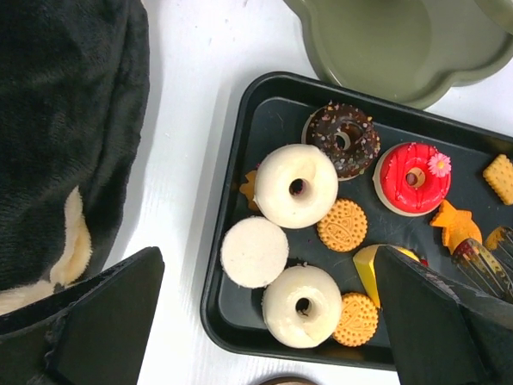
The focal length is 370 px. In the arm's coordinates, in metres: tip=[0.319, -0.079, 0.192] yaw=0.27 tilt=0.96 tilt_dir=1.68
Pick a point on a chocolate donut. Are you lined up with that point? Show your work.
Chocolate donut: at (338, 129)
Spot straight below the gripper: (227, 243)
Error right in the picture ~ 0.098 m
Error up in the picture ~ 0.098 m
Picture right, in the arm's axes = (cos(yaw), sin(yaw)) = (cos(0.27), sin(0.27)) = (0.964, 0.267)
Picture up, in the arm's axes = (-sin(yaw), cos(yaw)) = (-0.267, 0.964)
Move = error right * picture right + error up * picture up = 0.098 * (0.964, 0.267) + 0.098 * (-0.267, 0.964) = (0.068, 0.121) m
Target = tip + move = (0.319, -0.079) + (0.068, 0.121) = (0.387, 0.042) m
Length of the move = sqrt(0.068**2 + 0.121**2) = 0.139 m
Lined up (within 0.02 m)? 0.139 >= 0.02, so no
